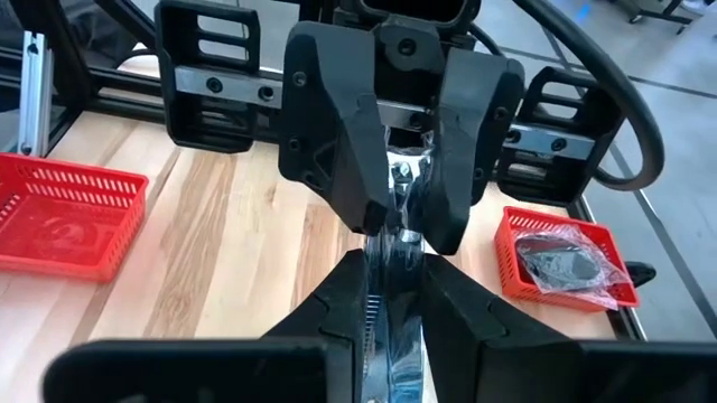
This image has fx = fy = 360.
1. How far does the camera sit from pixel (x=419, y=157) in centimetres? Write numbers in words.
eleven centimetres
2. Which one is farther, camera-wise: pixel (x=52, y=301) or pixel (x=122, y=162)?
pixel (x=122, y=162)
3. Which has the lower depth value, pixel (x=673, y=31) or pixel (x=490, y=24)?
pixel (x=490, y=24)
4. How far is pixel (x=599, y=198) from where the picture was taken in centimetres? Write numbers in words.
two hundred two centimetres
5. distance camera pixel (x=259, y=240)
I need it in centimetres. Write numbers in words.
forty-three centimetres
